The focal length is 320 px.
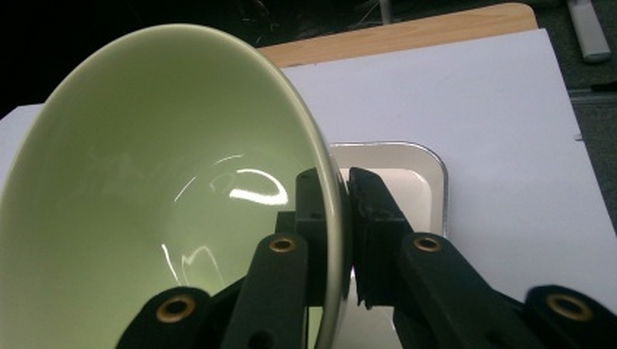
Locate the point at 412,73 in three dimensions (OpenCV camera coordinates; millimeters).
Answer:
(91, -88, 274)

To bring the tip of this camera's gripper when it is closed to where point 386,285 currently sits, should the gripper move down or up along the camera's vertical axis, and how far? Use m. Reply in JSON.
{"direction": "down", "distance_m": 0.020}

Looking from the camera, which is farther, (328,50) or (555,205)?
(328,50)

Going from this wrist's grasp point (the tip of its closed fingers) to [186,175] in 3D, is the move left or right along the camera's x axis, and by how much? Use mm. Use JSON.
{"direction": "left", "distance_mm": 77}

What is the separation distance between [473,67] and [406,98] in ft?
0.194

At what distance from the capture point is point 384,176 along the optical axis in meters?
0.207

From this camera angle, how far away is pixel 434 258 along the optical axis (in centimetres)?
6.4

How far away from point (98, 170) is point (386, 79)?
0.229m

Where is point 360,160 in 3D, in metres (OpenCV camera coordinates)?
(0.035, -0.009, 0.215)

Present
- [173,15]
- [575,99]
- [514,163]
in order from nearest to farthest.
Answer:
[514,163] → [575,99] → [173,15]

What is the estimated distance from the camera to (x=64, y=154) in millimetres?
150

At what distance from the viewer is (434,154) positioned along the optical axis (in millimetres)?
183

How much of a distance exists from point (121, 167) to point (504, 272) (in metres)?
0.200

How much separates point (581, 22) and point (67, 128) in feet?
5.453

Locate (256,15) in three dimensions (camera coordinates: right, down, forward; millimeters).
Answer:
(-269, -837, 1656)

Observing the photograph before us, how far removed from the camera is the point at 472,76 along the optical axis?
0.812 feet

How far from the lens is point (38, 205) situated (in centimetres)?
14.5

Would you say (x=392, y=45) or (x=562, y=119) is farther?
(x=392, y=45)

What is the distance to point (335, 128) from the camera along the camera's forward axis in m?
0.259

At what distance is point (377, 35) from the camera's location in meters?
0.373

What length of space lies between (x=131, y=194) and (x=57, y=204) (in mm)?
32

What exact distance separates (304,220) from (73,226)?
0.472 ft

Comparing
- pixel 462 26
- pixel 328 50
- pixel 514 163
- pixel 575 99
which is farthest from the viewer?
pixel 575 99

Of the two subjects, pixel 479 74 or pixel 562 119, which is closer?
pixel 562 119

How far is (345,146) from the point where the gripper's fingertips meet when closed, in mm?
106

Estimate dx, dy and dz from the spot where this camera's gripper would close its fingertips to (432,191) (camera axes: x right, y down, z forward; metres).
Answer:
(0.065, 0.003, 0.075)

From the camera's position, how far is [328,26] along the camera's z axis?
6.014ft
